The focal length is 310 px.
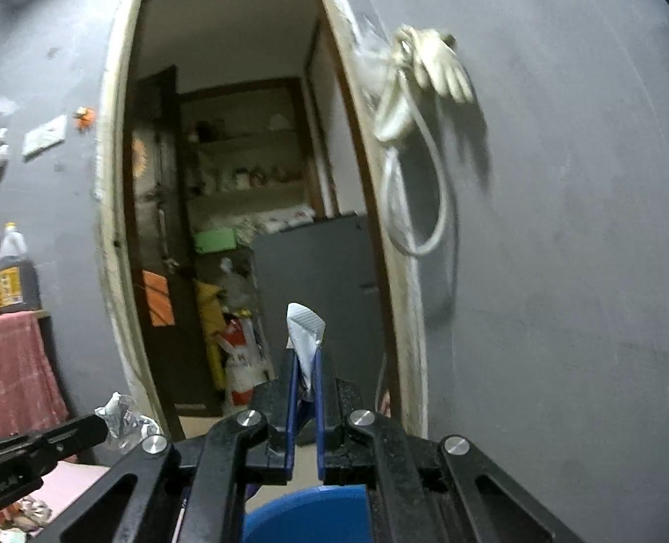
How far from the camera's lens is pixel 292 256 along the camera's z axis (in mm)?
1055

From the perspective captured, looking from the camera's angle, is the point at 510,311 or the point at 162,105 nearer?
the point at 510,311

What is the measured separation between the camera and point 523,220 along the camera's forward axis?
47.9 centimetres

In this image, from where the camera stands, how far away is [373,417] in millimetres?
76

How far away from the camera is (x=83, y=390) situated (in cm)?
55.1

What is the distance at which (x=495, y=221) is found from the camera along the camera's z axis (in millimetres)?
555

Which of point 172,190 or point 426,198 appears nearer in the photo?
point 426,198

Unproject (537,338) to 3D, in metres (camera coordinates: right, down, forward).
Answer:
(0.385, 0.120, 0.471)

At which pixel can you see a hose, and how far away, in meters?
(443, 191), 0.644 meters

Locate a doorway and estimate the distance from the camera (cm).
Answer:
[236, 215], 189.5 cm

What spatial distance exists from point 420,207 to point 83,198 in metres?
0.863

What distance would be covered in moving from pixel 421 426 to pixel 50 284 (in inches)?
43.21

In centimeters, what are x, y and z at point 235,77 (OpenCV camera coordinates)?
(-66.3, -140.3, 177.2)

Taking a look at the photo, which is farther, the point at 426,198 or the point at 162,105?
the point at 162,105

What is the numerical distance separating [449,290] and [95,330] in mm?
918

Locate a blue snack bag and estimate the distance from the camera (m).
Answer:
[304, 329], 0.117 m

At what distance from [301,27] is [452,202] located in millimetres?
1492

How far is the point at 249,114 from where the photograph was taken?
190.4 centimetres

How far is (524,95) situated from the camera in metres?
0.386

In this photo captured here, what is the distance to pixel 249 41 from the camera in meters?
1.381
